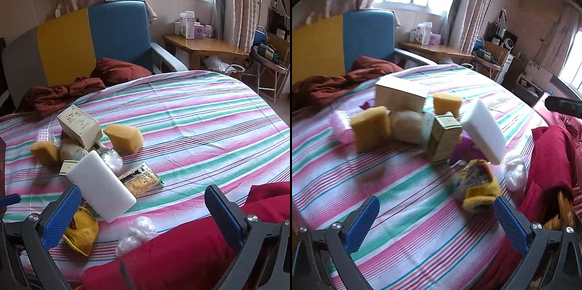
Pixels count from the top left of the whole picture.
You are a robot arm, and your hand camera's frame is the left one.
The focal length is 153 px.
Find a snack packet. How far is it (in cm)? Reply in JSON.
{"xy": [141, 180], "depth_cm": 26.2}
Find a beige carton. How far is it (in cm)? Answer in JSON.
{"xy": [78, 125], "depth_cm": 29.1}
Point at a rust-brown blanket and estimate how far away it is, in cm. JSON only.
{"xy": [66, 93], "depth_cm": 46.1}
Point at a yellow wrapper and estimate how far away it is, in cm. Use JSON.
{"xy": [82, 233], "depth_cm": 18.7}
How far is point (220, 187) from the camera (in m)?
0.255
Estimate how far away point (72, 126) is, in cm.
28.9
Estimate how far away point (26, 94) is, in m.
0.456
